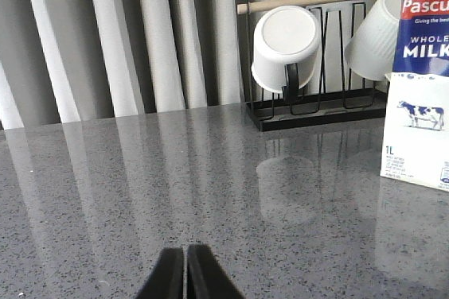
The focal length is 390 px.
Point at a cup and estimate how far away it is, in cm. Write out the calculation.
Location: (286, 32)
Endpoints: (253, 51), (316, 55)
Span in pixels = √((316 - 253)² + (55 - 51)²) = 63 px
Real span ≈ 8.4 cm
Depth = focal length × real span / span in pixels = 390 × 8.4 / 63 = 52.0 cm
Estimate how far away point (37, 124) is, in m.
0.782
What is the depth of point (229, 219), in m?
0.363
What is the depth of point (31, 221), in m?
0.406
